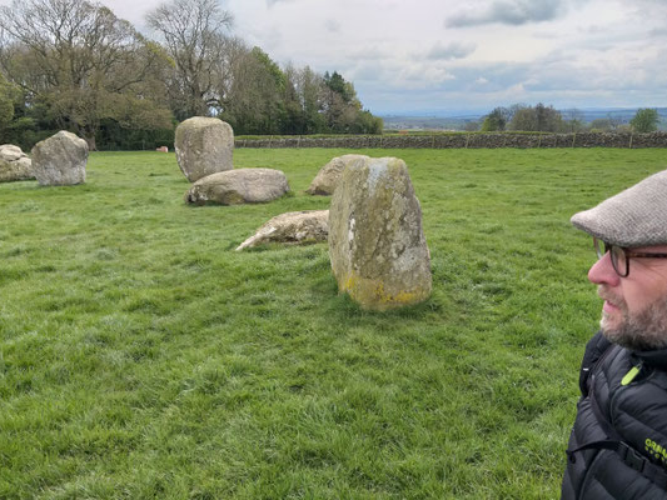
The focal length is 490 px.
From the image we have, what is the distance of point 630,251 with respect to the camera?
5.44ft

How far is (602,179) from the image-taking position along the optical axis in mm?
16087

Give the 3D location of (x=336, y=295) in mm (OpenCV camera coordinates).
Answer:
(35, 586, 6350)

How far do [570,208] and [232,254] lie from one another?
26.7 ft

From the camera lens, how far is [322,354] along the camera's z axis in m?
5.03

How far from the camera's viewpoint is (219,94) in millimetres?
50977

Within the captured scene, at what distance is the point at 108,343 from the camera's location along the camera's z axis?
17.9 feet

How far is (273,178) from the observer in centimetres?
1429

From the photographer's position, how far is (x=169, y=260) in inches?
328

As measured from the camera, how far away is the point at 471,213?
1147cm

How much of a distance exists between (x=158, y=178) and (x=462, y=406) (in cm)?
1861

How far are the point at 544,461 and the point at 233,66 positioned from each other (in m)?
52.9

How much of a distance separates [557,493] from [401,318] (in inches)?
108

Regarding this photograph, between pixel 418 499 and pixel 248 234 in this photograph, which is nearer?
pixel 418 499

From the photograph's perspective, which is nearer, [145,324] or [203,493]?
[203,493]

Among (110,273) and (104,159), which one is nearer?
(110,273)

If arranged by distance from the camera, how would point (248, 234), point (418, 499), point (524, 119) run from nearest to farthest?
point (418, 499) → point (248, 234) → point (524, 119)

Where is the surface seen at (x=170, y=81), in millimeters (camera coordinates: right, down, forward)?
(-15656, -16229, 48235)

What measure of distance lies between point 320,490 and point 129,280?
522 centimetres

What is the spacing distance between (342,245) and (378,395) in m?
2.41

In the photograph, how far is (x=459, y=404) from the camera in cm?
410

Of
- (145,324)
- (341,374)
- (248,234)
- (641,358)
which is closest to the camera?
(641,358)

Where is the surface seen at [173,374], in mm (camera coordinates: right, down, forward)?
(-1513, 1178, 4733)
